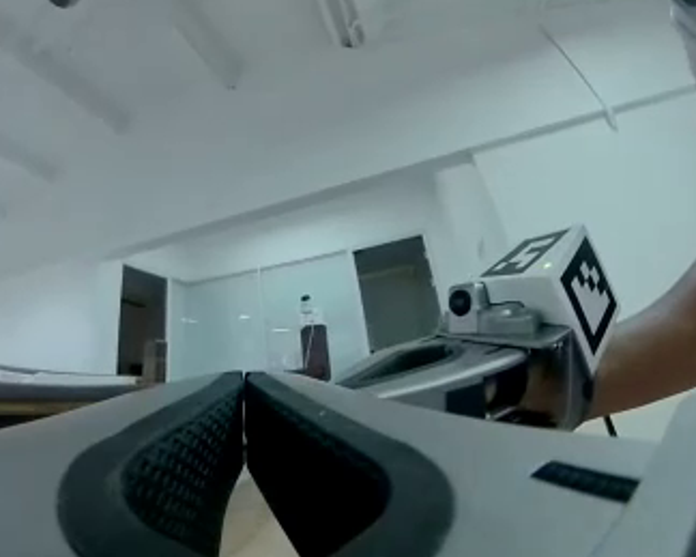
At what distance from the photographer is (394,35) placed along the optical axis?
2738mm

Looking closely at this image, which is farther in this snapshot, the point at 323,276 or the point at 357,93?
the point at 323,276

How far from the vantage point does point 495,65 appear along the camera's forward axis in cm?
250.3

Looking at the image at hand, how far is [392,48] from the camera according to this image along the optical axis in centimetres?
272.3

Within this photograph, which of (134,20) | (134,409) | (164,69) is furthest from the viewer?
(164,69)

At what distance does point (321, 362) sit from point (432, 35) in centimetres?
308.8

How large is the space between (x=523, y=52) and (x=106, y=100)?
4.46 metres

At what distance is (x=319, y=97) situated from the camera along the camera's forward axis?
9.014 feet

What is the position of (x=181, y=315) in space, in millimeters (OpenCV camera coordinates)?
(-2570, 657, 4695)

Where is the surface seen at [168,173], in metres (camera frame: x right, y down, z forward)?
(-1.847, -1.090, 2.906)

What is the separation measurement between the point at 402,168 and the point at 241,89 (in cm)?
196.4

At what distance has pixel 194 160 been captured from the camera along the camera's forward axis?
9.423 feet

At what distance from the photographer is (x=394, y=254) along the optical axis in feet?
15.66

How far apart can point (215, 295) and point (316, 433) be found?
5.10 meters

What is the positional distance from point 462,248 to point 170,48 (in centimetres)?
380.9

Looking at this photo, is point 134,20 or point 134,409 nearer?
point 134,409

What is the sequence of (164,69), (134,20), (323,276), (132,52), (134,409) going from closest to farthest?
(134,409) < (134,20) < (132,52) < (164,69) < (323,276)

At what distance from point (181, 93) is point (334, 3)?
2028mm

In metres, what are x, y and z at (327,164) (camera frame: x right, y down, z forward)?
(-0.140, -0.933, 2.592)

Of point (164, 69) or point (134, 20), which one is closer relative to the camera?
point (134, 20)

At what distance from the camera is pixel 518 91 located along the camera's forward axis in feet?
7.94

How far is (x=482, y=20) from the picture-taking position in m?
2.63

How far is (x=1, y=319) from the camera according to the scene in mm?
3271
